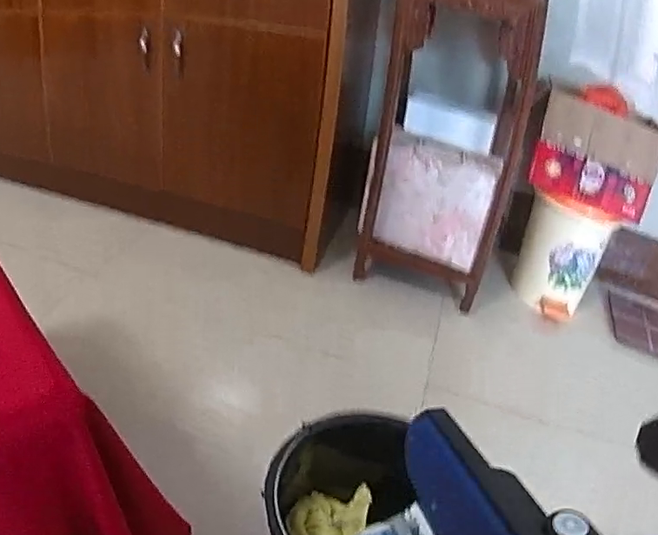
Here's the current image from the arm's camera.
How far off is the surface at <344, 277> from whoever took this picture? Somewhere near 131.6 centimeters.
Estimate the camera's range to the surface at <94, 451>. 32.3 centimeters or so.
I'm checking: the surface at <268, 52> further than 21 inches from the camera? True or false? True
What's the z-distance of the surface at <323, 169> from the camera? Approximately 115.9 centimeters.
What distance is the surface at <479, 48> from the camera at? Estimated at 132.3 centimeters.
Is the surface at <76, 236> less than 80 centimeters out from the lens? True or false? False
